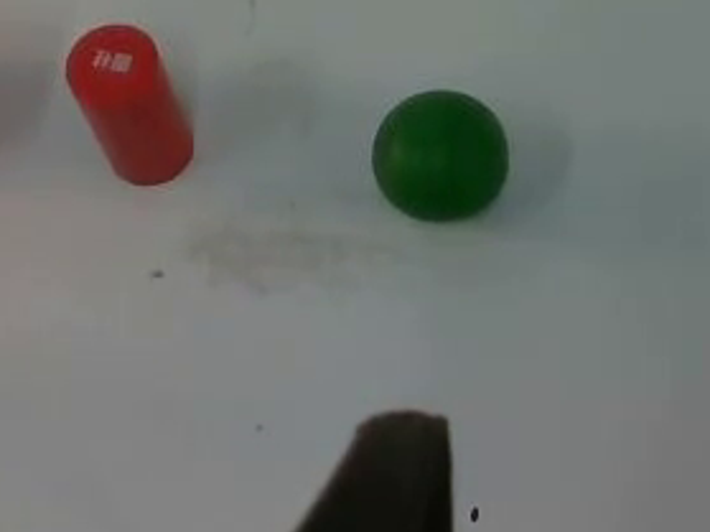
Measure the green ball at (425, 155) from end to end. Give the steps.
True size ≈ 4.4 cm
Edge pixels: (372, 155), (507, 155)
Size in pixels = 507 - 372 = 135 px
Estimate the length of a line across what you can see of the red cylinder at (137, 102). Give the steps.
True size ≈ 2.6 cm
Edge pixels: (90, 122), (169, 89)
Size in pixels = sqrt((169 - 90)^2 + (122 - 89)^2) = 86 px
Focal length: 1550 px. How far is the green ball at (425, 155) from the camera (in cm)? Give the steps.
Depth = focal length * true size / size in pixels = 1550 * 4.4 / 135 = 50.5 cm
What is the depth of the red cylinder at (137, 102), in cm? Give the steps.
Depth = focal length * true size / size in pixels = 1550 * 2.6 / 86 = 46.9 cm
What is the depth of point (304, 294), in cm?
50.8
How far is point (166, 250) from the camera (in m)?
0.517
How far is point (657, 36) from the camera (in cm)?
55.8
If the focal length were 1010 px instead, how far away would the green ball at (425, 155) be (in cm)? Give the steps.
Depth = focal length * true size / size in pixels = 1010 * 4.4 / 135 = 32.9 cm
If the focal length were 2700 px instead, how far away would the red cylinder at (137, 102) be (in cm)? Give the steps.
Depth = focal length * true size / size in pixels = 2700 * 2.6 / 86 = 81.6 cm
